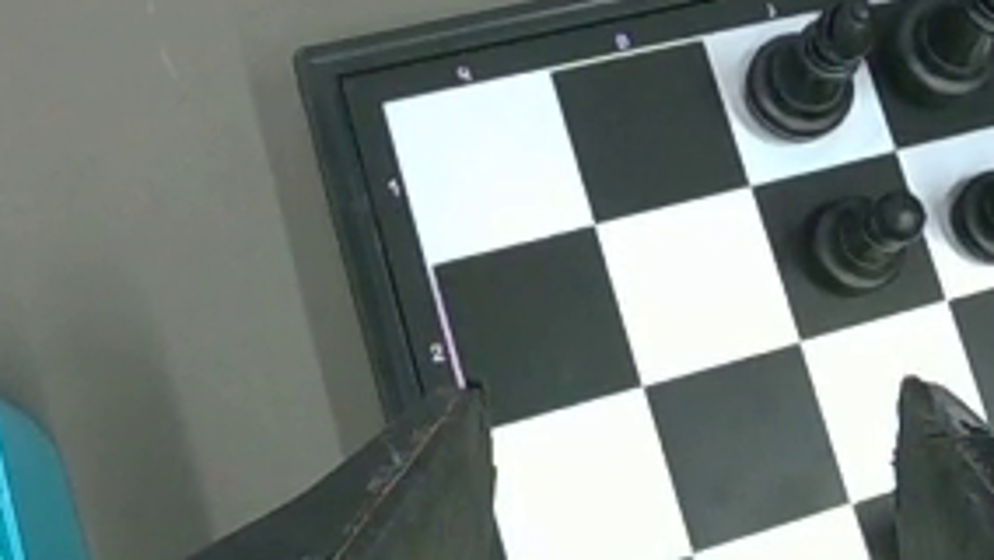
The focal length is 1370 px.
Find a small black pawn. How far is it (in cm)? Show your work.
Position in the image: (859, 239)
Edge pixels: (868, 197), (868, 292)
Span in the image = 292 - 197 = 95 px
Physical span ≈ 2.1 cm
Distance from the camera = focal length * physical span / span in the image = 1370 * 2.1 / 95 = 30.3 cm
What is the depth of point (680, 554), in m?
0.276
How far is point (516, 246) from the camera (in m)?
0.284
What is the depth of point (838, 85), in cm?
29.3
